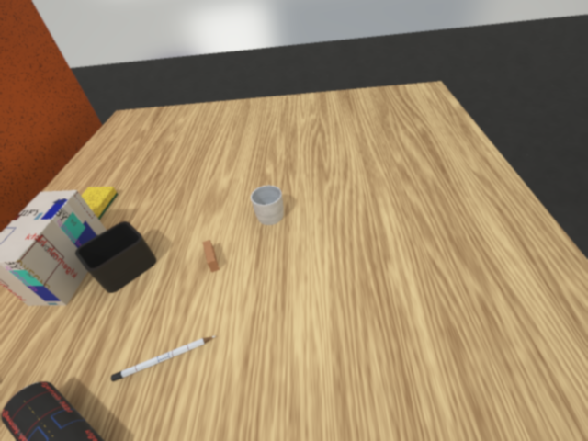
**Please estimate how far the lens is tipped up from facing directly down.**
46 degrees.

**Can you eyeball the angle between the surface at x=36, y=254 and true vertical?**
0 degrees.

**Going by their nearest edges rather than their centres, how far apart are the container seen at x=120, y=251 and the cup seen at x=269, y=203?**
192 mm.

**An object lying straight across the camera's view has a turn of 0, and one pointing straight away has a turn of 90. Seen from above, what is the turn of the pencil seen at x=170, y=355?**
22 degrees.

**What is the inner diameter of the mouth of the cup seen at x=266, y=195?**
53 mm.

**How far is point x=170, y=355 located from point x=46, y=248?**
256 mm.

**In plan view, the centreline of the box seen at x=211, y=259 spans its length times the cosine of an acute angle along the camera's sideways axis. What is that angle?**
69 degrees.

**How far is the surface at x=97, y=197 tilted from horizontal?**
1 degree.

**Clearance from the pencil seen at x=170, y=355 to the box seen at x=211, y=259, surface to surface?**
117 mm.

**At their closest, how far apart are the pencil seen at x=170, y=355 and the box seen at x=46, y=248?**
172 mm.

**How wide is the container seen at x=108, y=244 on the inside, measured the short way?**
65 mm.

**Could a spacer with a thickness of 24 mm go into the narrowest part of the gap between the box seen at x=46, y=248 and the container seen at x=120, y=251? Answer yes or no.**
No.

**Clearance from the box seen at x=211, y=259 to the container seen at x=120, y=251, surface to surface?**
90 mm.

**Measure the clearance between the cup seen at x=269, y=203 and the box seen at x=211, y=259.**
97 mm.

